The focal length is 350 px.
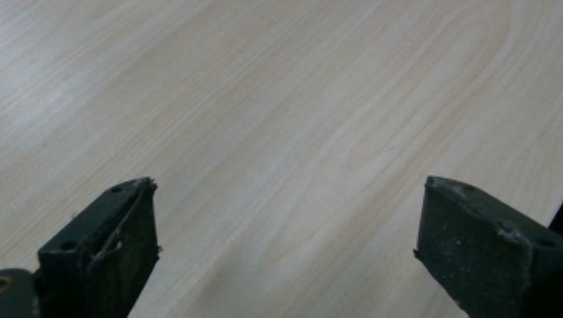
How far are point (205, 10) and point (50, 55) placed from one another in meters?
0.091

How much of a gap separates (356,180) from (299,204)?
2.4 centimetres

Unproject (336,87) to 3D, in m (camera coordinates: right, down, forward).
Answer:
(0.025, -0.033, 0.163)

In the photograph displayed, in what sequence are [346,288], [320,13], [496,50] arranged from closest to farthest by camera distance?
[346,288] → [496,50] → [320,13]

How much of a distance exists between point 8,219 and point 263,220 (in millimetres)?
110

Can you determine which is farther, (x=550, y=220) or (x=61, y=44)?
(x=61, y=44)

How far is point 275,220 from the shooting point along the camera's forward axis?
0.133 meters

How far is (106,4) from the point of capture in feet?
0.690

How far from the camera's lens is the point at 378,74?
0.541ft

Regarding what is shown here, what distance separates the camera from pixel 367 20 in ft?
0.602

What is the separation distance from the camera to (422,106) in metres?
0.154

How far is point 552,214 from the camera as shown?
0.127 meters

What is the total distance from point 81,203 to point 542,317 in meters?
0.154

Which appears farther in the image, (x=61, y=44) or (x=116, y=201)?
(x=61, y=44)

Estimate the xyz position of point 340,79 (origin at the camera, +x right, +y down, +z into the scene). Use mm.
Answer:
(27, -37, 165)

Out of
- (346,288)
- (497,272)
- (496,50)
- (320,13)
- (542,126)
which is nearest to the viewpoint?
(497,272)

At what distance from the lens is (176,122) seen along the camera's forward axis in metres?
0.161

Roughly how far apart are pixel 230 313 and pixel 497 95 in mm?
140

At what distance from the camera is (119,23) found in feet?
0.656

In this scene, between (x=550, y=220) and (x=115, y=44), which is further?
(x=115, y=44)

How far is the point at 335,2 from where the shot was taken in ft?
0.632

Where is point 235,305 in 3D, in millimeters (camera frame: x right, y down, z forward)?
(-16, 51, 119)

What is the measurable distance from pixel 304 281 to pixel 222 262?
3.1 centimetres
